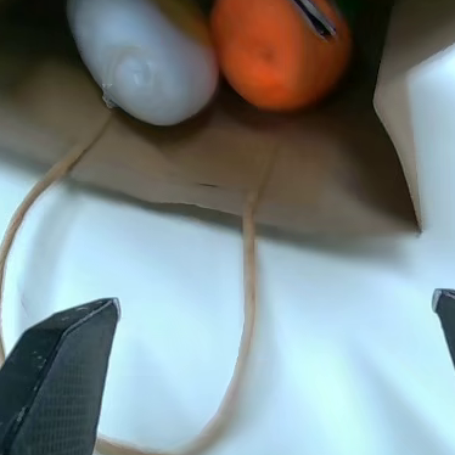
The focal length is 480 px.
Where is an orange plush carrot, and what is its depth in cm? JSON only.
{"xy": [282, 39], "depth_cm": 19.0}
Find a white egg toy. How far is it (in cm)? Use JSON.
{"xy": [142, 39], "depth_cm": 18.1}
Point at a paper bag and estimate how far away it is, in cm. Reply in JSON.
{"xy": [355, 186], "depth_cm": 19.8}
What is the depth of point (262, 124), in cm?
21.3
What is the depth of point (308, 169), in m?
0.20
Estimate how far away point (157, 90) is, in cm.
18.6
